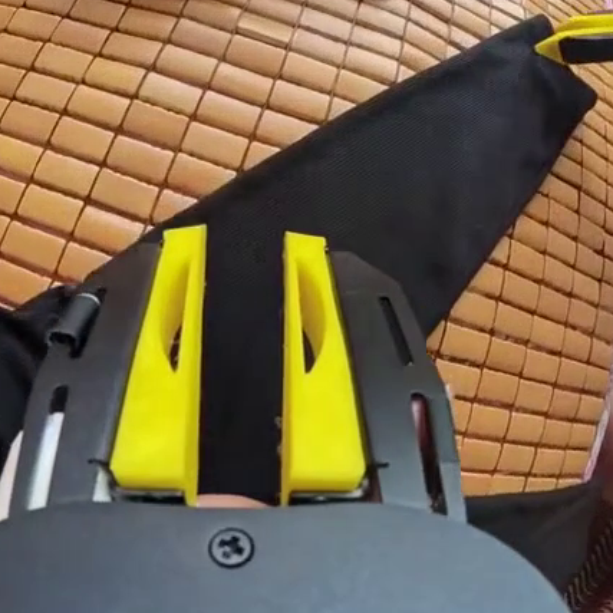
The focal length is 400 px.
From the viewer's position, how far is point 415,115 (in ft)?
0.936

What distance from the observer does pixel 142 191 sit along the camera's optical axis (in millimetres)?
238

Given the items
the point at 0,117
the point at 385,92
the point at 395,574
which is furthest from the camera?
the point at 385,92

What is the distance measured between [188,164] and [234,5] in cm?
14.3

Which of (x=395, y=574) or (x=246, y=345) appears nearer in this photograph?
(x=395, y=574)

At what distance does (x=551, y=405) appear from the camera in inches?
12.81

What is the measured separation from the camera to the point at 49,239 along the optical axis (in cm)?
22.1

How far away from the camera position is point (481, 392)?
0.303m

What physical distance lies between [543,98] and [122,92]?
377mm

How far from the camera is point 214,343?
247mm

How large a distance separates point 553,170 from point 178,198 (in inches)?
13.22

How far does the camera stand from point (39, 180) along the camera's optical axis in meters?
0.218

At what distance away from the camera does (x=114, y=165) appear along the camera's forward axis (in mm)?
233

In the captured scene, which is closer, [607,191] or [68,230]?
[68,230]

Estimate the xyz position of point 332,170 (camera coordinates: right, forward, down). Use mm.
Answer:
(19, 267, -92)

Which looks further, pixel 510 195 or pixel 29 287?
pixel 510 195

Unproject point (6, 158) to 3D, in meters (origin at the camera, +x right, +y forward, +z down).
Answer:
(-0.202, 0.211, -0.093)

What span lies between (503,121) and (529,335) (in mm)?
182

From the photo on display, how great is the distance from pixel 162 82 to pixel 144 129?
0.040m

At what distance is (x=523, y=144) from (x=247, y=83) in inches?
9.65

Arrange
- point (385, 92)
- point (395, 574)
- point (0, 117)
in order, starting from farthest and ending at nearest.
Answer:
point (385, 92)
point (0, 117)
point (395, 574)

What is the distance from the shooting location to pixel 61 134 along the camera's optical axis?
0.221 meters

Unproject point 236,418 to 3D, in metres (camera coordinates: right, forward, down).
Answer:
(-0.042, 0.249, 0.071)
